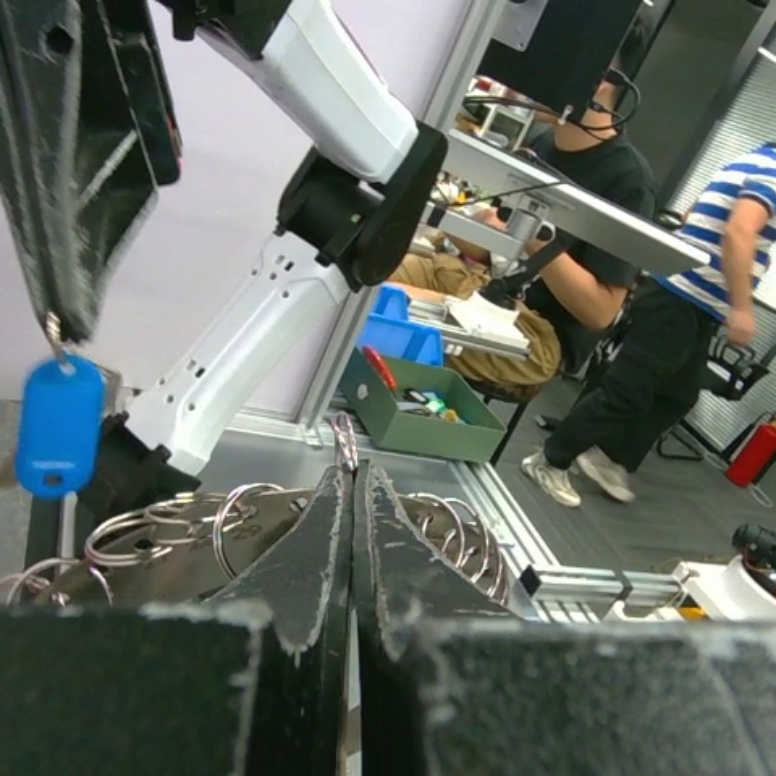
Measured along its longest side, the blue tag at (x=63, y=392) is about 4.3 cm.
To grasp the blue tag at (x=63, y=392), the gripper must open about 2.1 cm.
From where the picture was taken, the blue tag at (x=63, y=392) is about 19.8 cm away.
